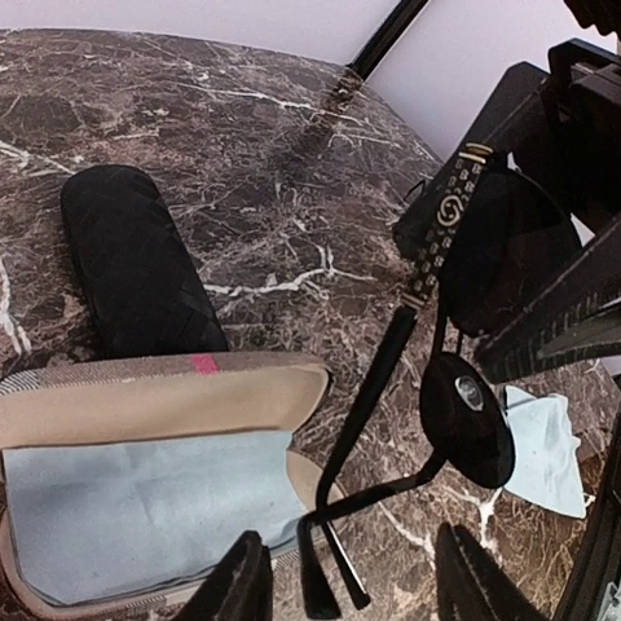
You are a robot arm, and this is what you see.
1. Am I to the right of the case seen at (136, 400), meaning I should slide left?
Yes.
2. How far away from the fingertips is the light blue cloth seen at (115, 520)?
About 4.7 in.
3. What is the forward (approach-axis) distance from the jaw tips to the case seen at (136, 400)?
About 2.4 in.
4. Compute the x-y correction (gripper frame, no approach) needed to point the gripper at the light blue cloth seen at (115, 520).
Left: 3.8 in / down: 2.1 in.
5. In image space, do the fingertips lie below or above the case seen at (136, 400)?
Below.
